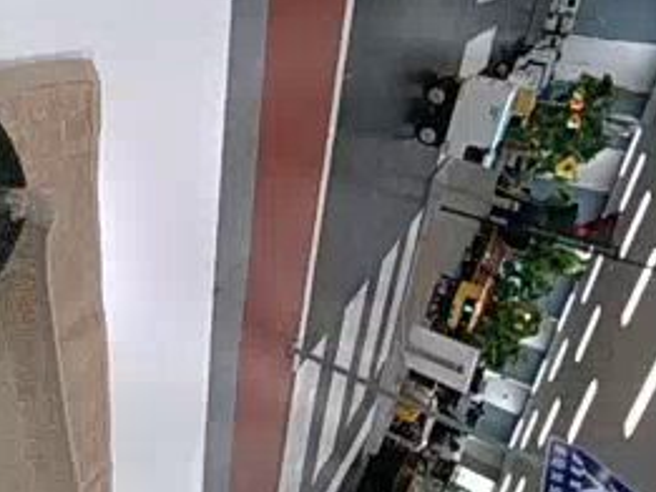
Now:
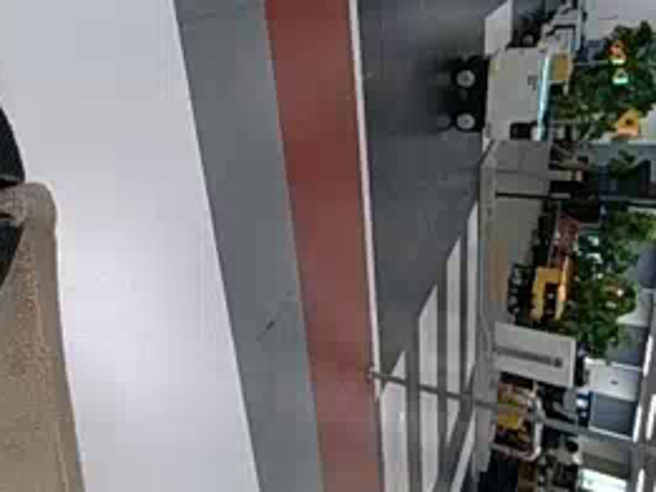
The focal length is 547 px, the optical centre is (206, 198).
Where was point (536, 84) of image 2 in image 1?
[497, 115]
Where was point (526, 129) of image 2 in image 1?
[479, 154]
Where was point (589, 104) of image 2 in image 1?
[541, 141]
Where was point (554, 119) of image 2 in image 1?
[507, 149]
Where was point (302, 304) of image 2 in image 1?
[246, 276]
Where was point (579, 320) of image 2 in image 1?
[488, 335]
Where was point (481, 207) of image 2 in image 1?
[425, 216]
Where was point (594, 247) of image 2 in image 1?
[516, 272]
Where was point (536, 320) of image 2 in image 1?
[451, 328]
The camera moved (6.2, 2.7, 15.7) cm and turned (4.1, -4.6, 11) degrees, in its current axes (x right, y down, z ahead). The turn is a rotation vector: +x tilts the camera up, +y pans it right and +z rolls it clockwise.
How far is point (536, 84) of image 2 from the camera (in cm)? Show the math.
In image 1: (497, 115)
Lens distortion: small
With the camera's turn undone = (497, 115) rotated by (-4.1, 4.6, -11) degrees = (533, 92)
Shift in y = 92 - 84 = 8 px, too small to triangulate
Estimated depth ~ 426.8 cm
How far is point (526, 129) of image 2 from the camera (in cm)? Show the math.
In image 1: (479, 154)
Lens distortion: small
With the camera's turn undone = (479, 154) rotated by (-4.1, 4.6, -11) degrees = (524, 135)
Shift in y = 135 - 129 = 6 px, too small to triangulate
Estimated depth ~ 442.0 cm
